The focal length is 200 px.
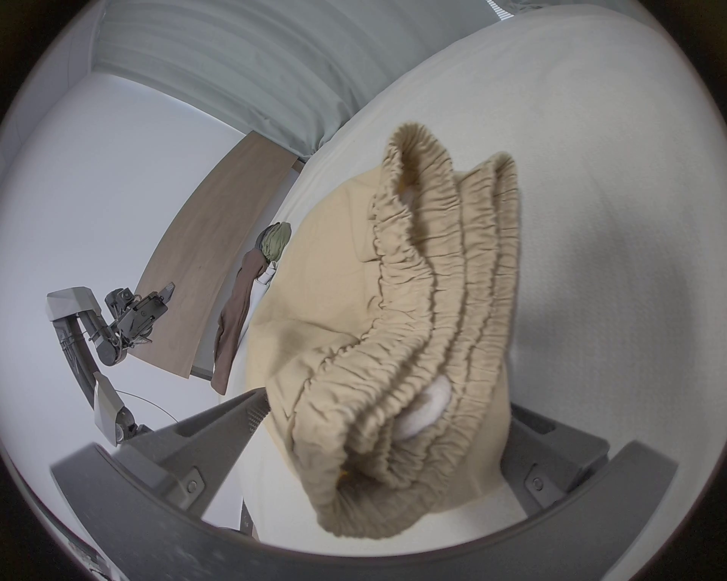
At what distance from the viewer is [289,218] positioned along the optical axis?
58.5 cm

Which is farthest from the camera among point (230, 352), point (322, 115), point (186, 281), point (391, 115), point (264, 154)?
point (264, 154)

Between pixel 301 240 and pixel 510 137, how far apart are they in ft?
0.646

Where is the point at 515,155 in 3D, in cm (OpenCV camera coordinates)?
(9.1, -8.1, 8.3)

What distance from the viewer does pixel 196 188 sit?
787 mm

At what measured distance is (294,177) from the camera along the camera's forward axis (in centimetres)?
116.4

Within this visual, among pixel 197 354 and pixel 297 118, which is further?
pixel 297 118

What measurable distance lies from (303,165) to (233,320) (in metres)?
1.242

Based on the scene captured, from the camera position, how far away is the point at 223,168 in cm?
88.5

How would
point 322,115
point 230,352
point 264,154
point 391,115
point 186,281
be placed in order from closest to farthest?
point 391,115
point 230,352
point 186,281
point 322,115
point 264,154

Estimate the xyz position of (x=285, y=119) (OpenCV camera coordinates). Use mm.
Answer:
(-488, -1087, 944)

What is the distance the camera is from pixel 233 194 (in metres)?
0.915

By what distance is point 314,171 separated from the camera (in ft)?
2.251

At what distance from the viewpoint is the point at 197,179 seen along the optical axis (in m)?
0.819

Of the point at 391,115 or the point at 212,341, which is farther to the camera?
the point at 212,341

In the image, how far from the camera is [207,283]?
0.796 m

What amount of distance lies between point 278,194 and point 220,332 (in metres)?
0.928

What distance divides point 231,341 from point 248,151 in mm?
1232

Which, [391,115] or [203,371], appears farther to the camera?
[203,371]

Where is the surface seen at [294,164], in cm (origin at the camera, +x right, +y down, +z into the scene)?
(-47.7, -89.3, 119.1)

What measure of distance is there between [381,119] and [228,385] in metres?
0.731

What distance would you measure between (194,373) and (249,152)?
130.7cm

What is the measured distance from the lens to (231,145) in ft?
3.121
